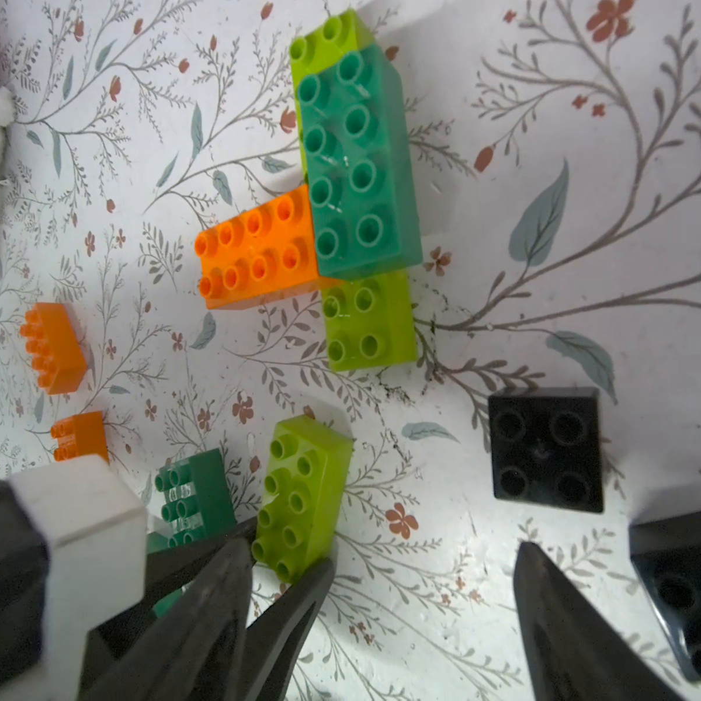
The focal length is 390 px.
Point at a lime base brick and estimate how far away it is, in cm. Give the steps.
Location: (370, 321)
Edge pixels: (325, 327), (413, 316)
Span in the image = sqrt((413 - 325)^2 + (327 - 316)^2) = 89 px
Real span: about 3.6 cm
Distance = focal length * real span / span in the image = 390 * 3.6 / 89 = 15.8 cm
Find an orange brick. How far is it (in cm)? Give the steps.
Location: (257, 254)
Edge pixels: (244, 212), (272, 293)
Span in the image = sqrt((272 - 244)^2 + (293 - 212)^2) = 86 px
Real span: about 3.1 cm
Distance = focal length * real span / span in the image = 390 * 3.1 / 86 = 14.1 cm
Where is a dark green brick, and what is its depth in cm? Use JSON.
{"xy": [354, 163], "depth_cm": 12.7}
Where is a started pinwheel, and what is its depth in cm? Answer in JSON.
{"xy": [348, 242], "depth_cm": 13.0}
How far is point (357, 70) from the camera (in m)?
0.13
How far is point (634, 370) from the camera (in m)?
0.12
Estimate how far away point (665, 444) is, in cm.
12.0
